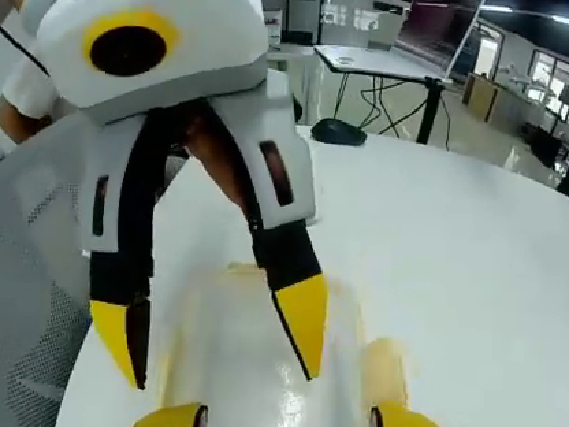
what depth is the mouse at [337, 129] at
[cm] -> 51.9
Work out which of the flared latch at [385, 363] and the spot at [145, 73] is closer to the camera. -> spot at [145, 73]
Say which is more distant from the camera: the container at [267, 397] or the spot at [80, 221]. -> container at [267, 397]
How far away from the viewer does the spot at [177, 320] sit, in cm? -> 23.1
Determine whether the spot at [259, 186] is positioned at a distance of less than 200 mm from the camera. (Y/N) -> Y
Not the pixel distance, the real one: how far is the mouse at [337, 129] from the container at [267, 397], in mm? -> 461
